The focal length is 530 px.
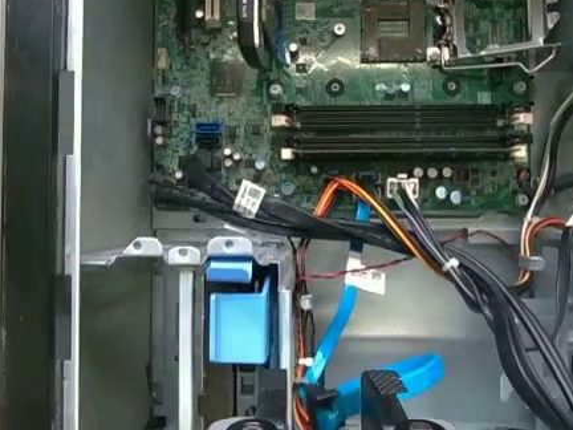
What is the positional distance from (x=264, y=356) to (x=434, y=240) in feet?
0.411

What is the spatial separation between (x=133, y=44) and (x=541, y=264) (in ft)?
0.886

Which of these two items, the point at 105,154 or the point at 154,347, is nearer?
the point at 105,154

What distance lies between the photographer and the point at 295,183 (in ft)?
1.114

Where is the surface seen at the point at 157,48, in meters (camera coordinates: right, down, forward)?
(-0.086, -0.111, 0.346)

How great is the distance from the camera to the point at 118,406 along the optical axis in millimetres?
291

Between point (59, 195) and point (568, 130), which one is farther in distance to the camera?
point (568, 130)

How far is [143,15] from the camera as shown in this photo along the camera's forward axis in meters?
0.330

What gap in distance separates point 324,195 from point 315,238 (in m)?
0.031

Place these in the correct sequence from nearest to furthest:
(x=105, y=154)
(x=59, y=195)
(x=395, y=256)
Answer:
1. (x=59, y=195)
2. (x=105, y=154)
3. (x=395, y=256)

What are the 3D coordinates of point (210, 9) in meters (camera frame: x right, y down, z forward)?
(-0.049, -0.131, 0.330)

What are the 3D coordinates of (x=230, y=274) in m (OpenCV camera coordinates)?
(-0.021, 0.022, 0.199)

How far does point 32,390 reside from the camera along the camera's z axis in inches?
7.54

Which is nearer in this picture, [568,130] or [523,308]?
[523,308]

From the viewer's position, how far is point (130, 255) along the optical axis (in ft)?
0.675

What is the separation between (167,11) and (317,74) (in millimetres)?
109

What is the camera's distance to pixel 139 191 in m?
0.324

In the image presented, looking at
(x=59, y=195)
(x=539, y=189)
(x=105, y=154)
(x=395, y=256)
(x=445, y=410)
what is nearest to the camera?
(x=59, y=195)

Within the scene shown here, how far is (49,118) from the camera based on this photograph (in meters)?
0.190

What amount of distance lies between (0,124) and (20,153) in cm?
21.6

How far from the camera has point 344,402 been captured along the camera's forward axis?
0.244 meters

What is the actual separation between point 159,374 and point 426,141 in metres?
0.235

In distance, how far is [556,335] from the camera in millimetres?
262
